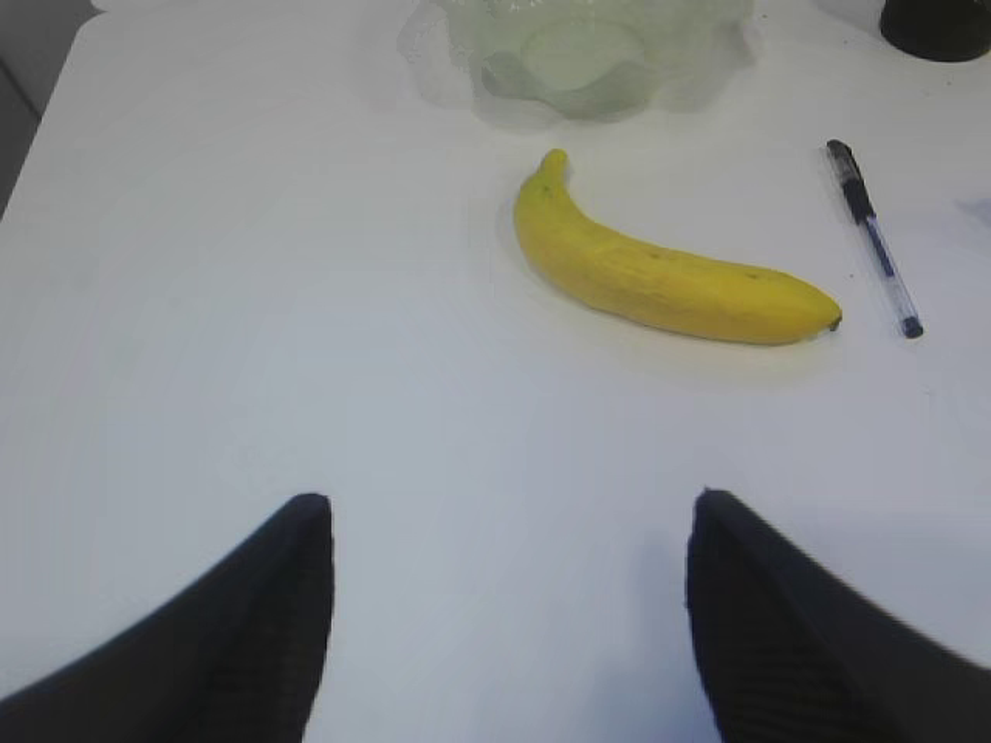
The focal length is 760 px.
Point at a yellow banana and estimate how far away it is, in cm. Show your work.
Pixel: (665, 273)
Endpoints: (516, 197), (789, 343)
Span in pixels = sqrt((789 - 516)**2 + (343 - 197)**2) = 310 px
Physical span ~ 16.9 cm
Distance from the camera = focal length * physical span / span in pixels = 760 * 16.9 / 310 = 41.4 cm
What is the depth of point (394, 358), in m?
0.414
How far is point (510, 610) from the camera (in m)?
0.332
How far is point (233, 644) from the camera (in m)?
0.080
